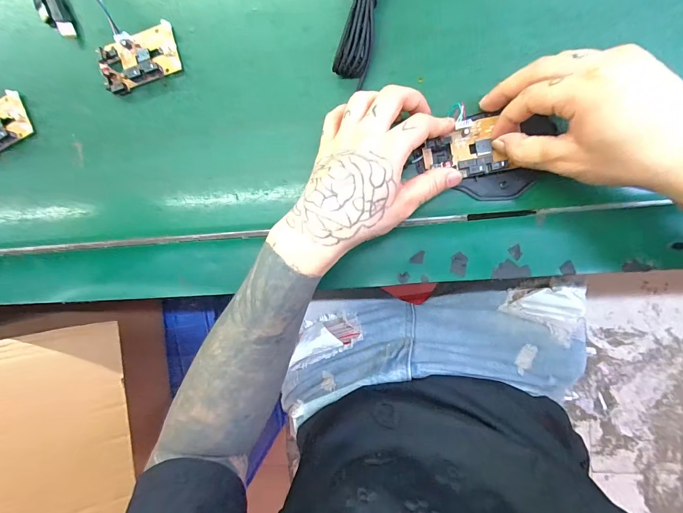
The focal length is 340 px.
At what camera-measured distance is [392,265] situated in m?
0.30

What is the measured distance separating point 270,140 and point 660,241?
1.090ft

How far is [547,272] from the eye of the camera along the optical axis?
28.3cm

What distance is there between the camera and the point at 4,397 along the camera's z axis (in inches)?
16.53

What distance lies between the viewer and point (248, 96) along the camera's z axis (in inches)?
12.33

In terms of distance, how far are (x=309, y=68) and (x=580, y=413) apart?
118.3cm

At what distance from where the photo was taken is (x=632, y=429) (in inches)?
39.23

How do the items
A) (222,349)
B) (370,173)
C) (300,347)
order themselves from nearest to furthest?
(370,173) → (222,349) → (300,347)

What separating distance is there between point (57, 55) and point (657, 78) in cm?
49.3

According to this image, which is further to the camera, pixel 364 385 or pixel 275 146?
pixel 364 385

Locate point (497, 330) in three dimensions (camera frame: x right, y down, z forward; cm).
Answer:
(19.3, 9.2, 42.8)

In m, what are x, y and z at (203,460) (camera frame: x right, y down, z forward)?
(-0.106, 0.155, 0.259)

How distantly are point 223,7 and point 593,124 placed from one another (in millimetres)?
320

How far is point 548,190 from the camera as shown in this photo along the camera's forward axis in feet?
0.93

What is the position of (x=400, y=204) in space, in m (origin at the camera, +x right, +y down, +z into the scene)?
(0.043, -0.038, 0.250)

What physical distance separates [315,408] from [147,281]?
257 millimetres

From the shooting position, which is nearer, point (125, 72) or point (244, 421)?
point (244, 421)

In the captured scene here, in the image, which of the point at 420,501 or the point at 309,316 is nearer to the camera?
the point at 420,501

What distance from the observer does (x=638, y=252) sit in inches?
10.86

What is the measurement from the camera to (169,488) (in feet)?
0.80

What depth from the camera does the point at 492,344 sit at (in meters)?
0.42

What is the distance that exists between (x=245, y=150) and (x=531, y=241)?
26.1cm

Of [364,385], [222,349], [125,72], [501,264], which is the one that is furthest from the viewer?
[364,385]
